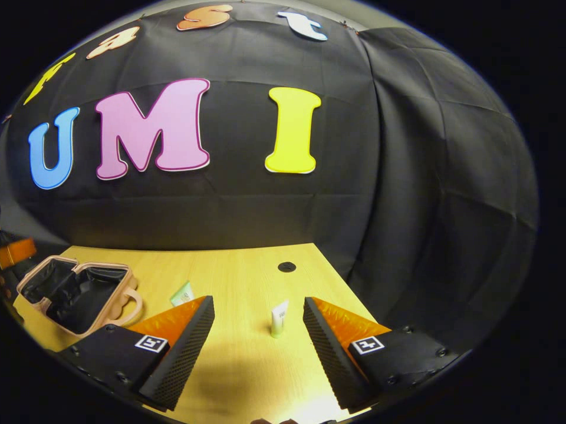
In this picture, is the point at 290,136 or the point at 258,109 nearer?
the point at 258,109

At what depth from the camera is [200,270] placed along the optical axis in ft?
1.672

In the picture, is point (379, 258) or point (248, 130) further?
point (379, 258)

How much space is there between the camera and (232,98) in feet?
1.372

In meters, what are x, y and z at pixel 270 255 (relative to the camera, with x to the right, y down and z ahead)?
(-0.039, 0.170, 0.627)

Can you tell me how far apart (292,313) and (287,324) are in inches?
1.54

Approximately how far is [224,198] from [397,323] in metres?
0.966

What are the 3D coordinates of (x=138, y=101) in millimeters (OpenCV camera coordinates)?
(-379, -360, 312)

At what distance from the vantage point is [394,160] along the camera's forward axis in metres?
0.626

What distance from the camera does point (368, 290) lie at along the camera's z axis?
74.2cm

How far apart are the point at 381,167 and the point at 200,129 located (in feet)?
2.217

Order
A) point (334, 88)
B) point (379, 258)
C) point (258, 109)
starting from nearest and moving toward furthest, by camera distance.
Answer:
point (258, 109)
point (334, 88)
point (379, 258)

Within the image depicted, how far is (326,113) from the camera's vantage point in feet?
1.749

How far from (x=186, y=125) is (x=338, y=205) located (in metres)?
0.582

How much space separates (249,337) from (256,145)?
0.537 m

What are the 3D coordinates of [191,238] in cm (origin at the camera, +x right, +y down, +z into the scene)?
(-30.3, 10.0, 57.4)

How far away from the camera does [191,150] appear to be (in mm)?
436

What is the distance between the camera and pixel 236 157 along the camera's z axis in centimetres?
49.2

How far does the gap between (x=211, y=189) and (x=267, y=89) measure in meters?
0.382

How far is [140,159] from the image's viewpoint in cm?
38.8

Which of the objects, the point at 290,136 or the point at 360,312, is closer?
the point at 360,312

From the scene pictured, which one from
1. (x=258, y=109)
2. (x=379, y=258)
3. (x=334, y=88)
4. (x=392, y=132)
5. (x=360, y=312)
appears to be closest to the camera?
(x=360, y=312)

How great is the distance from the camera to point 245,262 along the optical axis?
0.576 m
